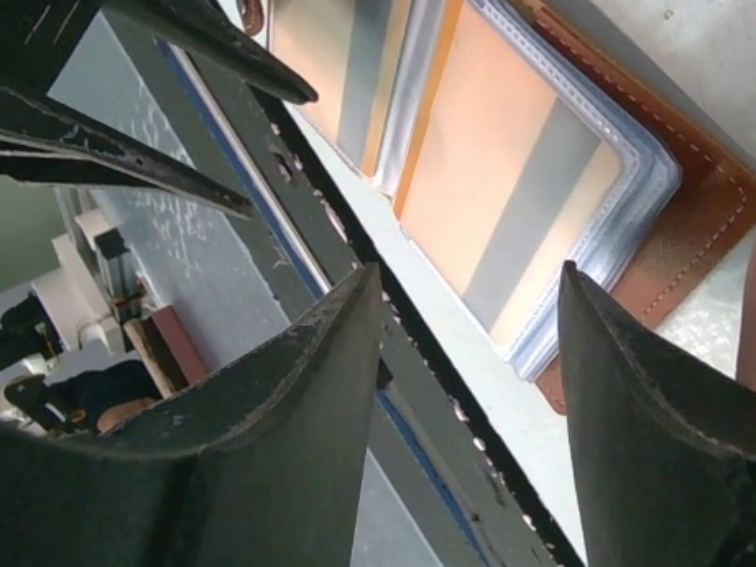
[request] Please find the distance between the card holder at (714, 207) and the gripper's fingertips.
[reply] 52 mm.
